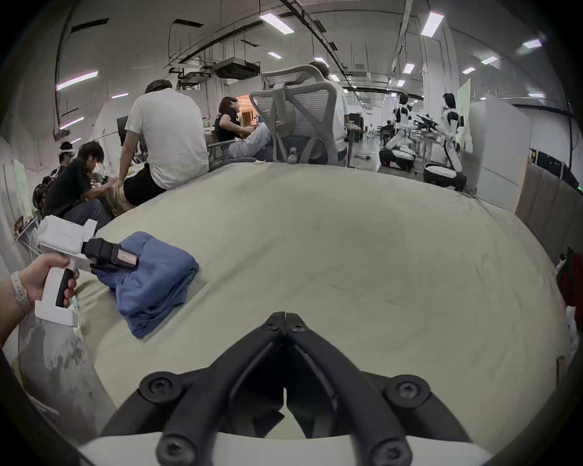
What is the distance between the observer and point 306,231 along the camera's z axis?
400 mm

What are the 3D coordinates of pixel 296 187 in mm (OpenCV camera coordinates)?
(20, -170, 653)

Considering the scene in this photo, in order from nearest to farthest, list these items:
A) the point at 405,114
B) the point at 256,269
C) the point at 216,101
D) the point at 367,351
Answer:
the point at 367,351 → the point at 256,269 → the point at 405,114 → the point at 216,101

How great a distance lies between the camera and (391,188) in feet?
2.133

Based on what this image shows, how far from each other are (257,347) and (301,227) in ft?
1.164

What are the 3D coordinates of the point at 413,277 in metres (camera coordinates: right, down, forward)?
(0.220, 0.078, 0.267)

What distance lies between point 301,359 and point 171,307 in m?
0.259

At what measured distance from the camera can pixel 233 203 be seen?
557mm

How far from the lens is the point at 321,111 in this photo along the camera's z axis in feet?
2.637

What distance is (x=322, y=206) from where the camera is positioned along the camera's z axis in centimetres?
50.7

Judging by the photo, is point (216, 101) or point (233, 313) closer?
point (233, 313)

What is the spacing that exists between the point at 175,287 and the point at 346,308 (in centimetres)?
27.1

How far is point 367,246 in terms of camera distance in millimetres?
346

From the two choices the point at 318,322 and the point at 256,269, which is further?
the point at 256,269

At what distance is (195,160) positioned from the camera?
925 millimetres

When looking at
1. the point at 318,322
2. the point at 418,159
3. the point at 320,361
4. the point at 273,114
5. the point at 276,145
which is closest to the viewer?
the point at 320,361

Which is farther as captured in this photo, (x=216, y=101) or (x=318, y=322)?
(x=216, y=101)

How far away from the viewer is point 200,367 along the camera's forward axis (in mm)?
157

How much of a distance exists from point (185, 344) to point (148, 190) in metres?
1.081

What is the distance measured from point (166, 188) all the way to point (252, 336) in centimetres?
104.4

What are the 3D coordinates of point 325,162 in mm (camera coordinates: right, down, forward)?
(222, -460, 1088)

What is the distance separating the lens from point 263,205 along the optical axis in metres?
0.528

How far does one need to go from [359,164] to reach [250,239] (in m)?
3.424
